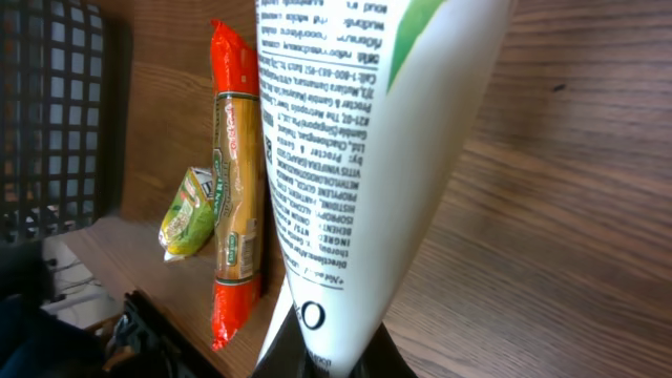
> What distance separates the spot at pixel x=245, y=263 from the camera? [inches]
It's 13in away.
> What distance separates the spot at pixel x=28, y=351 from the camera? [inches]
It's 63in away.
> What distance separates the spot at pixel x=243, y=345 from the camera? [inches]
It's 16in away.
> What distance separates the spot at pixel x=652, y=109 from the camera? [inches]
It's 8in away.
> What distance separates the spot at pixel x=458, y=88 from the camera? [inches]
It's 2in away.
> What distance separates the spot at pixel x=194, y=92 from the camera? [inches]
It's 17in away.
